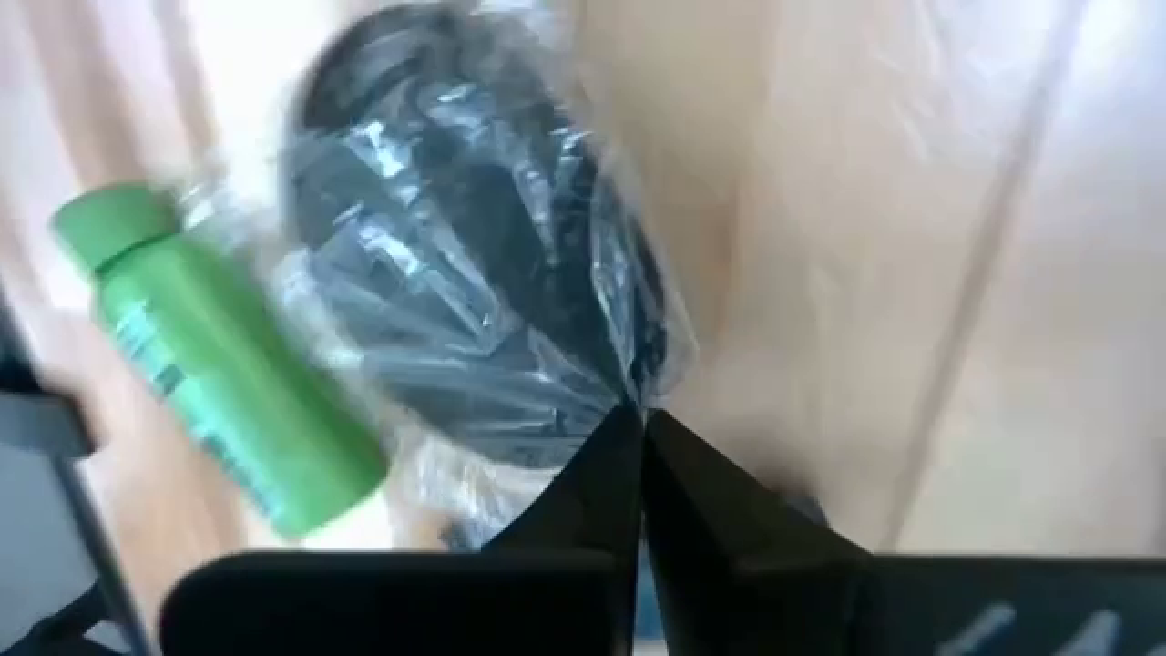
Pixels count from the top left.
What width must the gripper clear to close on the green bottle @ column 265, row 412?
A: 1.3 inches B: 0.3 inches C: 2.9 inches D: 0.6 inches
A

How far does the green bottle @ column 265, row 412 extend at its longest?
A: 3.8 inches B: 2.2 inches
A

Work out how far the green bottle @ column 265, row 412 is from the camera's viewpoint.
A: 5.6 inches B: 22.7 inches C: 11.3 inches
A

